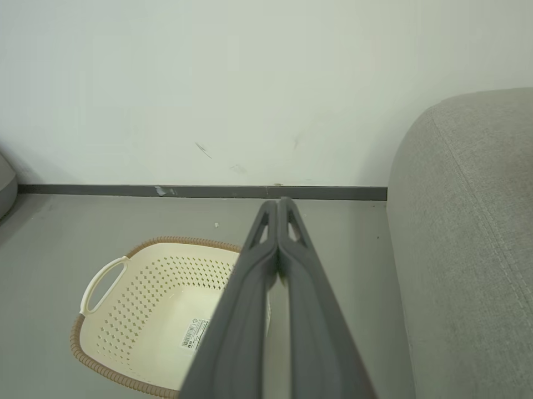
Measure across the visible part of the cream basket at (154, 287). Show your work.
Actual size ~ 23.9 cm
Edge pixels: (114, 381), (177, 237)
Apparent size = sqrt((177 - 114)**2 + (381 - 237)**2) = 157 px
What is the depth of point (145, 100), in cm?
65.5
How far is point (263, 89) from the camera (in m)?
0.571
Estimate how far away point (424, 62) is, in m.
0.468
